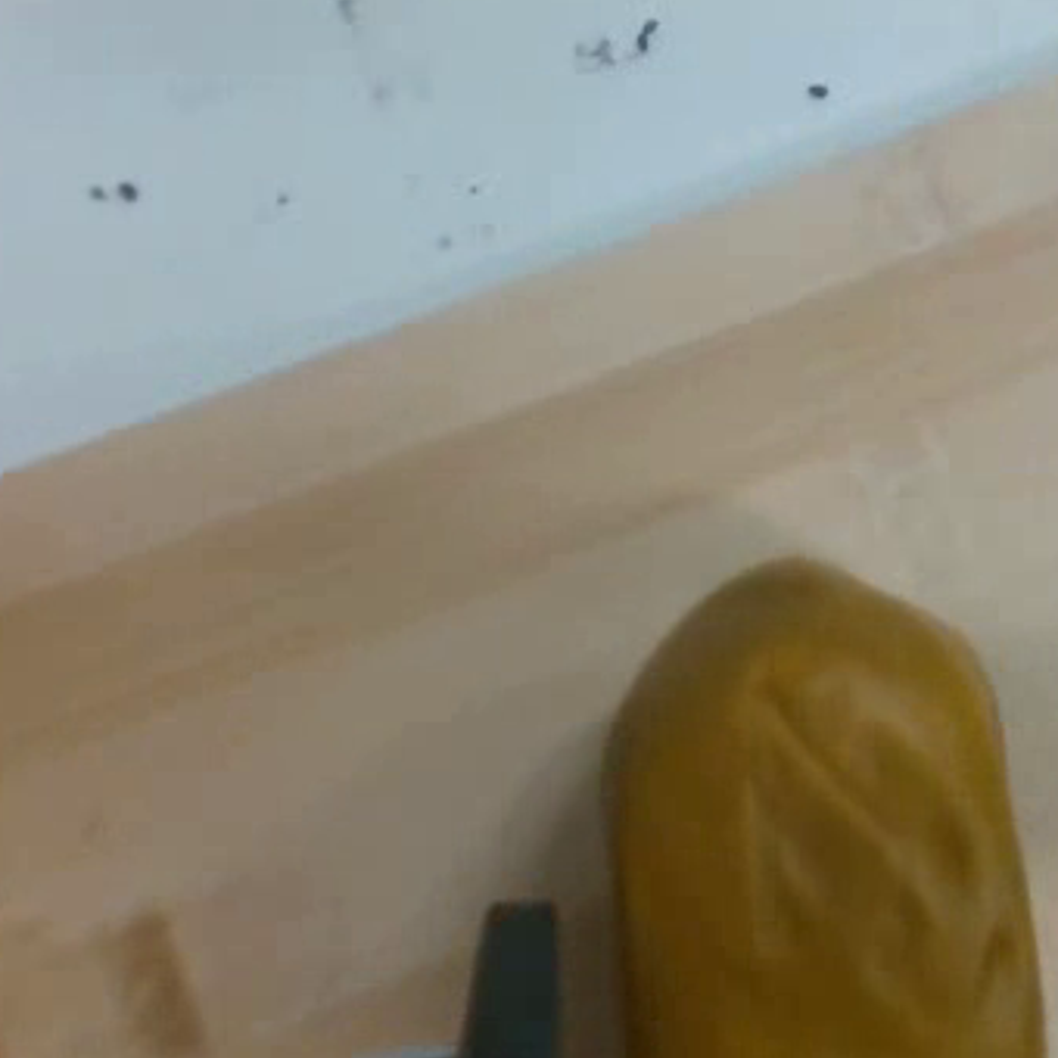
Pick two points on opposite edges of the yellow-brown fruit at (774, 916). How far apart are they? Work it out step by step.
Physical size ≈ 4.5 cm
Edges: (624, 929), (1024, 895)
Size in pixels = √((1024 − 624)² + (929 − 895)²) = 401 px
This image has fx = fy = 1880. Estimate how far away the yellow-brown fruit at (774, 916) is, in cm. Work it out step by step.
Distance from the camera = focal length × physical size ÷ size in pixels = 1880 × 4.5 ÷ 401 = 21.1 cm
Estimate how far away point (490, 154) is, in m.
0.311
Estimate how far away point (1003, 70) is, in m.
0.312
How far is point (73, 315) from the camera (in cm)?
30.5
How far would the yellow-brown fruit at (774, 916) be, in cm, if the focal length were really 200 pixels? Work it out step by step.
Distance from the camera = focal length × physical size ÷ size in pixels = 200 × 4.5 ÷ 401 = 2.2 cm
